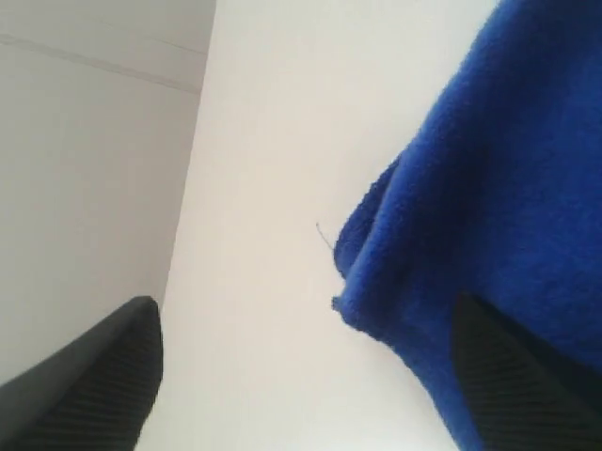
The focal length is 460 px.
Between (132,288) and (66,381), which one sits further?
(132,288)

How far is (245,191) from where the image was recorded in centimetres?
33.2

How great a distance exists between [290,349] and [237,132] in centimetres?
17.3

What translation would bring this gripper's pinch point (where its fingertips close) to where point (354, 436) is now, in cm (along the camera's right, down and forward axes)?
(2.2, 6.8, 8.2)

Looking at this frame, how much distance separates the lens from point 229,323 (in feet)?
1.072

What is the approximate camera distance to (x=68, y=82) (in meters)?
0.521

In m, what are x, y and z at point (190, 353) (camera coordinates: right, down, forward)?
(-0.090, 0.124, 0.386)

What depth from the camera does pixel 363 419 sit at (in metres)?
0.198

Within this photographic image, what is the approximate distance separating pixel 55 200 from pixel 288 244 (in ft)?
1.202

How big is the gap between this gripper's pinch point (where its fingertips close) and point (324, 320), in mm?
113

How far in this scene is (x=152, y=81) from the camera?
0.561 metres

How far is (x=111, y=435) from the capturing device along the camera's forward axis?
92mm

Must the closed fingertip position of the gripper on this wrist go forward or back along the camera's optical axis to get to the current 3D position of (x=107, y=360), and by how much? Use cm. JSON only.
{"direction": "back", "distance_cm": 2.9}

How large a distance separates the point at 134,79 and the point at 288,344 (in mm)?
416

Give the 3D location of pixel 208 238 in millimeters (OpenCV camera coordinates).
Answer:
(-76, 28, 384)

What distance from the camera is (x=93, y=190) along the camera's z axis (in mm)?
539

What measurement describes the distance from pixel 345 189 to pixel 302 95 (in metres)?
0.078

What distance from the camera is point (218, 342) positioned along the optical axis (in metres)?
0.339

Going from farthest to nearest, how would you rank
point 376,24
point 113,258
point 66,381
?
point 113,258 > point 376,24 > point 66,381

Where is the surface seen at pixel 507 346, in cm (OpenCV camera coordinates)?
(4.0, 2.8, 9.1)

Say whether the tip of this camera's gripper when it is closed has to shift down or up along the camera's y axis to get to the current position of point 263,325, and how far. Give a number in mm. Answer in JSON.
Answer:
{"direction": "down", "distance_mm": 42}

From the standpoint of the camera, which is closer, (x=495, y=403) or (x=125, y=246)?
(x=495, y=403)

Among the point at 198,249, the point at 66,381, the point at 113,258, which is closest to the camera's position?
the point at 66,381

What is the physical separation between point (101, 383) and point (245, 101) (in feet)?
0.934

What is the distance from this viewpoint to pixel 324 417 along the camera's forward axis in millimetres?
221

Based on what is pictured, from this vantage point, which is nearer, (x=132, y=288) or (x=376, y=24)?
(x=376, y=24)

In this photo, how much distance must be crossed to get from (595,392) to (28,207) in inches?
21.77
